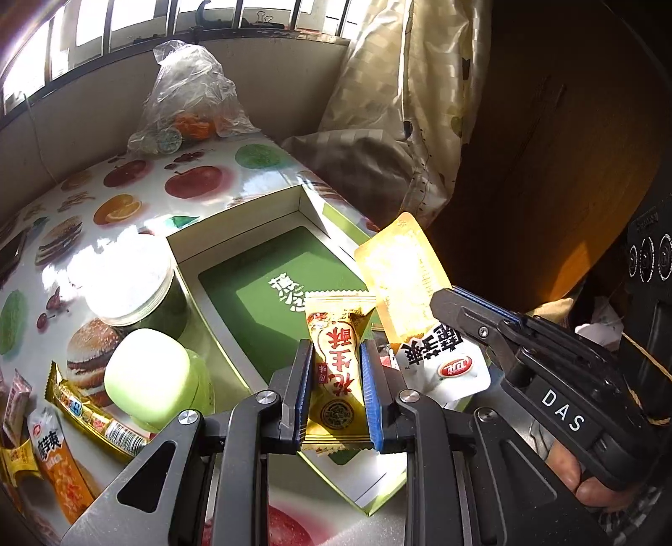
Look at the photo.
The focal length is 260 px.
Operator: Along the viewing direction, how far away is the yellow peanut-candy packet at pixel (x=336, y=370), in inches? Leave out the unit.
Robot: 4.2
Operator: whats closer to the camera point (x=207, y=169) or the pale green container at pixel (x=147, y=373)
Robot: pale green container at pixel (x=147, y=373)
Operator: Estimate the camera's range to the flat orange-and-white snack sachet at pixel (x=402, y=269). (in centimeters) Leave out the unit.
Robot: 15.7
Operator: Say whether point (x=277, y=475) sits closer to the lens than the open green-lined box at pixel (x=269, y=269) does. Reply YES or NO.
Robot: YES
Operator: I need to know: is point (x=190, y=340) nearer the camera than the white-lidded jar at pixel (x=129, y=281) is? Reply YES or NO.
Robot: NO
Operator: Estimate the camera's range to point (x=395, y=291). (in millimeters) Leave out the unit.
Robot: 157
